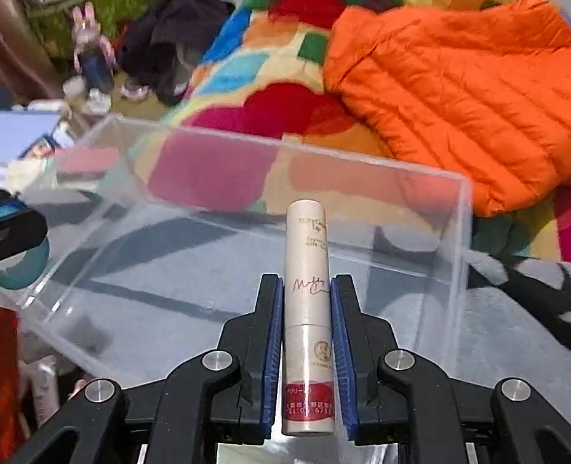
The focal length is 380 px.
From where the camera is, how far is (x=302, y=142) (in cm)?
44.3

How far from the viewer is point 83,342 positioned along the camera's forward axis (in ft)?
0.72

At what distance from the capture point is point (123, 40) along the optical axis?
2.825 feet

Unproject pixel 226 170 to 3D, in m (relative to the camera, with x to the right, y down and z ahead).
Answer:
(-0.039, -0.040, 0.250)

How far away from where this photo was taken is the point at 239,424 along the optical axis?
0.07 m

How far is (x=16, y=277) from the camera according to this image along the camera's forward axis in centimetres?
15.3

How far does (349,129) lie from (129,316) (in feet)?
1.09

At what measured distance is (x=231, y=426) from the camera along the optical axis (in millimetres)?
67

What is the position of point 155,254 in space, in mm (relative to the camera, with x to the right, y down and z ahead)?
(-95, 18, 266)

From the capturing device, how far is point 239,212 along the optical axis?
27.3 cm

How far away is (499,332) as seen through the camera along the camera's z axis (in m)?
0.19

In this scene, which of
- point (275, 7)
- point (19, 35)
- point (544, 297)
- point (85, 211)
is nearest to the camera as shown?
point (544, 297)

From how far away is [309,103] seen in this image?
0.50 metres

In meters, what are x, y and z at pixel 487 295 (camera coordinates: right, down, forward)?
(0.119, 0.040, 0.202)

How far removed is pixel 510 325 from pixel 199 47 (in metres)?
0.88

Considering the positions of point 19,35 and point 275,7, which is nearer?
point 275,7

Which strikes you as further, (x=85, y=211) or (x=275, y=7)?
(x=275, y=7)

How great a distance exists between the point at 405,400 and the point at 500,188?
35.2 centimetres

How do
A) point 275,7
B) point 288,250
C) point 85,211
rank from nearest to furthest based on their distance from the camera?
point 288,250
point 85,211
point 275,7

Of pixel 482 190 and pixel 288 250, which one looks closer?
pixel 288 250

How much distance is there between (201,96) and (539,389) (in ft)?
1.94

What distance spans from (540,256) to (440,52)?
291 millimetres

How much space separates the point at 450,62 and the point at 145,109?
0.76 m
